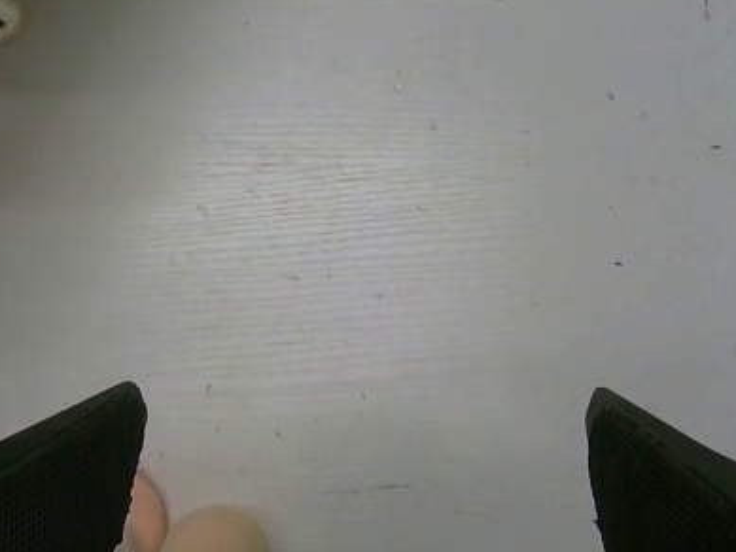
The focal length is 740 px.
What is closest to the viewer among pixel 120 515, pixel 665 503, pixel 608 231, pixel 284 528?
pixel 665 503

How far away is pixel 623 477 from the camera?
122mm

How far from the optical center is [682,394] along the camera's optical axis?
1.018 ft

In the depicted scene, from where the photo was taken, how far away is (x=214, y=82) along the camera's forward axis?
34.0 centimetres

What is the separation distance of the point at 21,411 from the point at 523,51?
27.0 centimetres

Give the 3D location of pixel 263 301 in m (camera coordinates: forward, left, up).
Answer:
(0.321, 0.045, -0.011)

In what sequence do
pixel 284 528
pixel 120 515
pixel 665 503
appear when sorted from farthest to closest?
pixel 284 528
pixel 120 515
pixel 665 503

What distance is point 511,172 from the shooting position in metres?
0.330

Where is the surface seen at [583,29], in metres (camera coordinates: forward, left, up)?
(0.342, -0.099, 0.113)

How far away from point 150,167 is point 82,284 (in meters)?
0.059

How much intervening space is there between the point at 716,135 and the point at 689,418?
12.8cm

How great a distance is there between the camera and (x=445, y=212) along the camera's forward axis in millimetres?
327

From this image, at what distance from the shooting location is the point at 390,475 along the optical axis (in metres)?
0.307

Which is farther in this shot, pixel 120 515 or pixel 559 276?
pixel 559 276

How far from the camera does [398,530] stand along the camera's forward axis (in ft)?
0.992

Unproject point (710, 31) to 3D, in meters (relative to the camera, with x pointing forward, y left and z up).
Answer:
(0.341, -0.158, 0.113)

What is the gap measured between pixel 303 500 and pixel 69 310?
0.129 m

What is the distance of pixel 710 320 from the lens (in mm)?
316

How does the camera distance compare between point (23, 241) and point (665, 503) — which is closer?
point (665, 503)

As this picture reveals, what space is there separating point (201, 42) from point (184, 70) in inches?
0.61

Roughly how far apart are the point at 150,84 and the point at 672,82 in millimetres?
236

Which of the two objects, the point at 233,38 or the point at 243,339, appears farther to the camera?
the point at 233,38

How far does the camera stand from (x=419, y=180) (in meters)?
0.330
